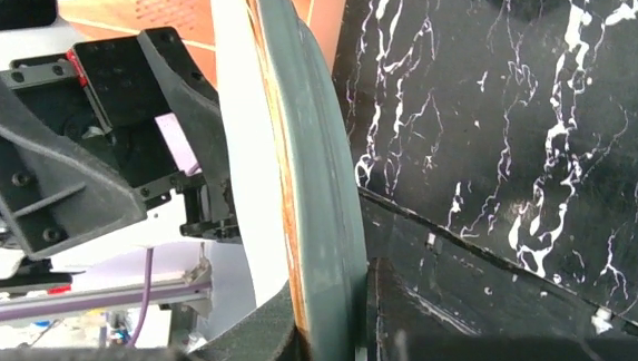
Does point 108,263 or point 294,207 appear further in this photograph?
point 108,263

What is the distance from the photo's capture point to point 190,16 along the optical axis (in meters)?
0.782

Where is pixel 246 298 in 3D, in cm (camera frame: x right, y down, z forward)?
(-11.2, 18.5, 76.3)

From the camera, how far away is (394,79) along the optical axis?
1.591 ft

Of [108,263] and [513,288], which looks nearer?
[513,288]

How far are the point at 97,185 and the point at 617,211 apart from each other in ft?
0.999

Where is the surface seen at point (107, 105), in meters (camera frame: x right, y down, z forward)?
(-0.119, -0.042, 0.291)

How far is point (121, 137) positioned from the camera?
29.8 centimetres

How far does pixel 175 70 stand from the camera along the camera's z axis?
0.299 meters

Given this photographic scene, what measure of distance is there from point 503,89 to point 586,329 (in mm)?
192

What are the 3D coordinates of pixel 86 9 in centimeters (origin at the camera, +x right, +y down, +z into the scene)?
(-31.6, -23.3, 71.0)

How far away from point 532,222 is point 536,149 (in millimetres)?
55

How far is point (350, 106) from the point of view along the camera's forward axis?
54.5 centimetres

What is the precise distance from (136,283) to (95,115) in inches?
23.92

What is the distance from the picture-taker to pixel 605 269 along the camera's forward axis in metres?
0.305

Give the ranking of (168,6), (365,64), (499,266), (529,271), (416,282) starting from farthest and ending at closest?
1. (168,6)
2. (365,64)
3. (416,282)
4. (499,266)
5. (529,271)

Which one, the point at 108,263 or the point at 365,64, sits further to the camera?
the point at 108,263

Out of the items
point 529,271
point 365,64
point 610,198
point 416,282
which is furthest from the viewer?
point 365,64

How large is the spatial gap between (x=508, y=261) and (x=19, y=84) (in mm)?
339

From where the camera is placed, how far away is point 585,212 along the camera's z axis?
31.8cm

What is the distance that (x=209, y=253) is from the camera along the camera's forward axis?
0.883m

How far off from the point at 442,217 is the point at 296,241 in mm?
354

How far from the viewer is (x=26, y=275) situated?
0.576m
